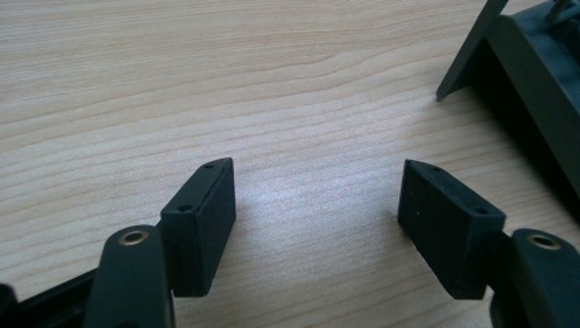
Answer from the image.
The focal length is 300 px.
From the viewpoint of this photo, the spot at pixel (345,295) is 0.096 meters away.
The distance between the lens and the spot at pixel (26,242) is 0.104 meters.
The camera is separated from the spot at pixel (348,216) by 0.110 meters.
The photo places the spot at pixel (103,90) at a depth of 0.139 meters.
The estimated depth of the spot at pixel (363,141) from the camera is 0.126 meters.
